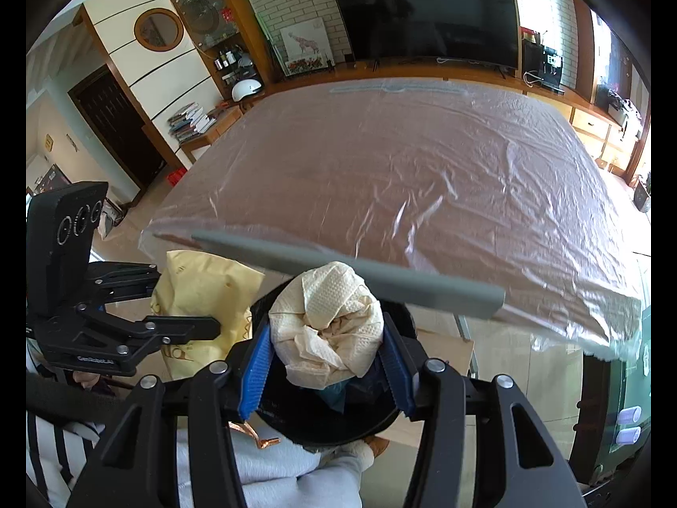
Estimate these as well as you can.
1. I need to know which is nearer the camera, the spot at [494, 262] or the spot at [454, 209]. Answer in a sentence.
Of the spot at [494, 262] and the spot at [454, 209], the one in front from the camera's view is the spot at [494, 262].
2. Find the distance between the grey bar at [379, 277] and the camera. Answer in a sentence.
The grey bar at [379, 277] lies at roughly 164 mm from the camera.
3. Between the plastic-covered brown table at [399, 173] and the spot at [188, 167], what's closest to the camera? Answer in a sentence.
The plastic-covered brown table at [399, 173] and the spot at [188, 167] differ in depth, and the closer of them is the plastic-covered brown table at [399, 173].
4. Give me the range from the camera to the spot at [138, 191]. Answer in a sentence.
From the lens, the spot at [138, 191] is about 2476 mm away.
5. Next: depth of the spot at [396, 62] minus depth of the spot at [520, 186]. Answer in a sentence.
The camera's distance to the spot at [396, 62] is greater than its distance to the spot at [520, 186] by 1176 mm.
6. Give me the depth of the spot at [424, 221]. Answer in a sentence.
Along the camera's viewing axis, the spot at [424, 221] is 200 mm out.
